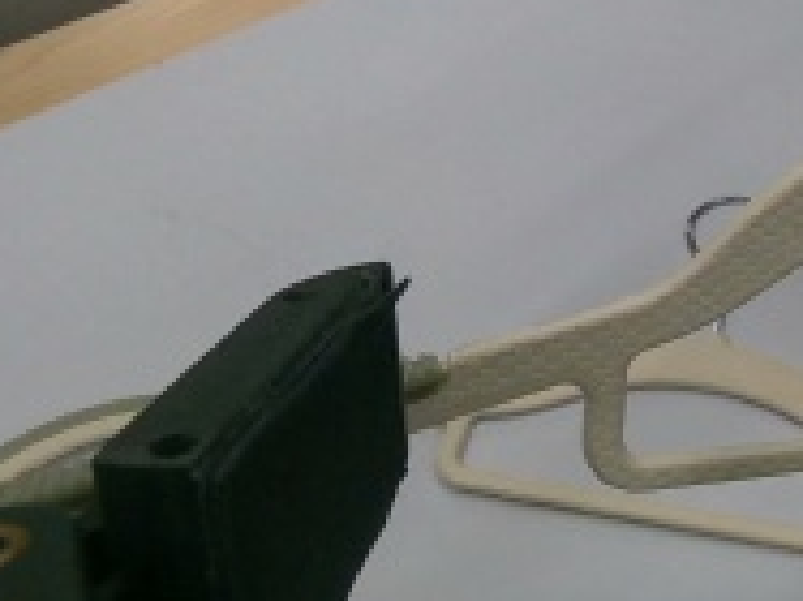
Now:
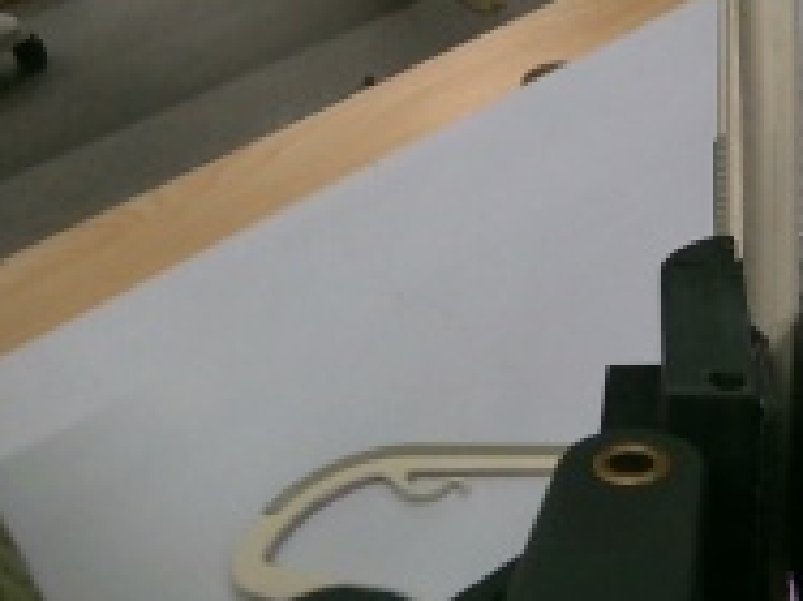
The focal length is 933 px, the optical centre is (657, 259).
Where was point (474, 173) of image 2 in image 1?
[284, 76]
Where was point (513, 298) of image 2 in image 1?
[320, 216]
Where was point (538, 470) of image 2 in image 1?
hidden
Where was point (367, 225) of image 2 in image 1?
[141, 133]
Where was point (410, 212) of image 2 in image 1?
[198, 118]
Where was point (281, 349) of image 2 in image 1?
[8, 280]
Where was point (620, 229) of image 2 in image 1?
[459, 139]
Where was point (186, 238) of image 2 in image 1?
out of view
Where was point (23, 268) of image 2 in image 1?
out of view
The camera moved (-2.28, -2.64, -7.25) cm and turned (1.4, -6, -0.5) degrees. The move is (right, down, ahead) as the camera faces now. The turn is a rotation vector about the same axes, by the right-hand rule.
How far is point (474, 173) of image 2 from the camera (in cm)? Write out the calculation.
Same point in image 1: (284, 76)
Lens distortion: small
Without the rotation = (284, 76) rotated by (-1.4, 6, 0.5) degrees = (396, 103)
Disparity in x = 396 − 474 = -78 px
Pixels from centre = 396 − 657 = -261 px
Depth = (focal length × move right − pixels from centre × move ahead) / disparity = (933 × (-2.28) − (-261) × (-7.25)) / (-78) = (-2127.24 − 1892.25) / (-78) = -4019.49 / (-78) = 51.5 cm
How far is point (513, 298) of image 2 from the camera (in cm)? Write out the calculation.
Same point in image 1: (320, 216)
Lens distortion: small
Without the rotation = (320, 216) rotated by (-1.4, 6, 0.5) degrees = (427, 237)
Disparity in x = 427 − 513 = -86 px
Pixels from centre = 427 − 657 = -230 px
Depth = (focal length × move right − pixels from centre × move ahead) / disparity = (933 × (-2.28) − (-230) × (-7.25)) / (-86) = (-2127.24 − 1667.5) / (-86) = -3794.74 / (-86) = 44.1 cm
